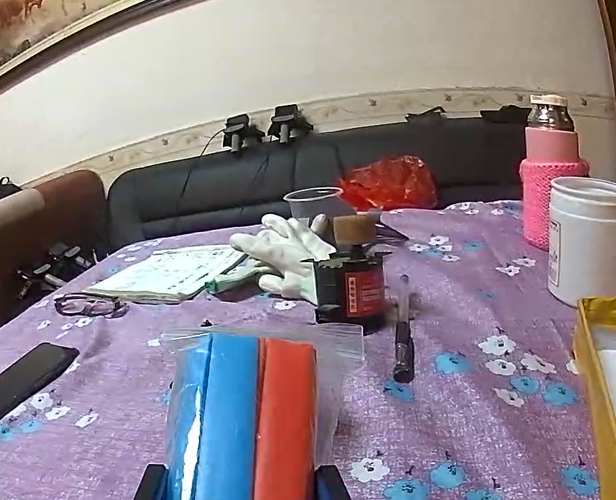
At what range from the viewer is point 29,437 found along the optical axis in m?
0.269

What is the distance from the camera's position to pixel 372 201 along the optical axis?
1247mm

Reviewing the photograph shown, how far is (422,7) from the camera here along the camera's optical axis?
4.999ft

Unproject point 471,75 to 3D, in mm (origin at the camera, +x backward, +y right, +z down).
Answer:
(-1573, 651, -717)

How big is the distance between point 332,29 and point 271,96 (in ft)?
1.241

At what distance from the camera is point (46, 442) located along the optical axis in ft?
0.863

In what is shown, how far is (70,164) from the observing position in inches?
76.16

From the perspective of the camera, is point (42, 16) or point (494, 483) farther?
point (42, 16)

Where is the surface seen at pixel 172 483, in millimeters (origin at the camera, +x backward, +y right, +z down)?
(-93, -32, 56)

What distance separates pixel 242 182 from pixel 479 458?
57.10 inches

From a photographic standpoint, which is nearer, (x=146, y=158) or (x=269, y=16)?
(x=269, y=16)

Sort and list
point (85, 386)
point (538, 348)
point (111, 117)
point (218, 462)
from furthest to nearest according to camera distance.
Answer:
point (111, 117) → point (85, 386) → point (538, 348) → point (218, 462)

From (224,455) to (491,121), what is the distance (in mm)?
1690

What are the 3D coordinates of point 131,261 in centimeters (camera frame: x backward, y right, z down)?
(-69.1, -28.9, 1.2)

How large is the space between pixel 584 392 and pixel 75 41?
7.285 ft

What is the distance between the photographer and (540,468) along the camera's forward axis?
188 mm

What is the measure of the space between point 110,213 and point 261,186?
67.8 centimetres

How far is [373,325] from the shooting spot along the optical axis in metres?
0.354

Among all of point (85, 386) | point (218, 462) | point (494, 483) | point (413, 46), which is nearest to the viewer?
point (218, 462)

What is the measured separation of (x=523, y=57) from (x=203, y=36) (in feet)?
4.176

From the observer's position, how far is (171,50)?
1712mm

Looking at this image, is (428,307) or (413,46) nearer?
(428,307)

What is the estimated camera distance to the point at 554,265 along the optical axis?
1.217 feet
